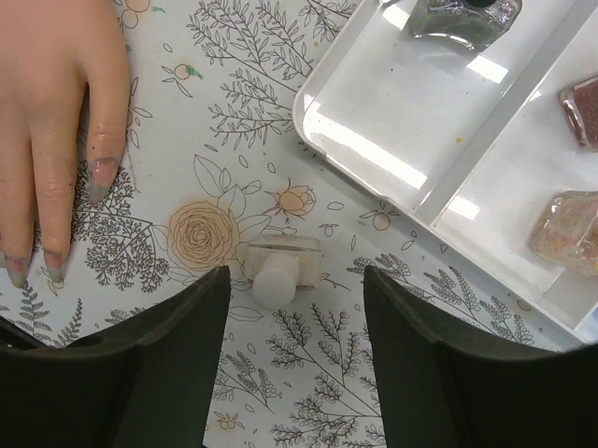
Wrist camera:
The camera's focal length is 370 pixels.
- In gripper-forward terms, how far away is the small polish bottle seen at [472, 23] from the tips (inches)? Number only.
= 3.4
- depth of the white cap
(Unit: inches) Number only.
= 5.2
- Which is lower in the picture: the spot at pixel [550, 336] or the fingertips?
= the spot at pixel [550, 336]
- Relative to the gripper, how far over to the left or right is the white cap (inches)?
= left by 0.3
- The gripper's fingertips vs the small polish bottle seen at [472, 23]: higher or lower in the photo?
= lower
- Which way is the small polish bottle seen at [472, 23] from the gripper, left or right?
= right
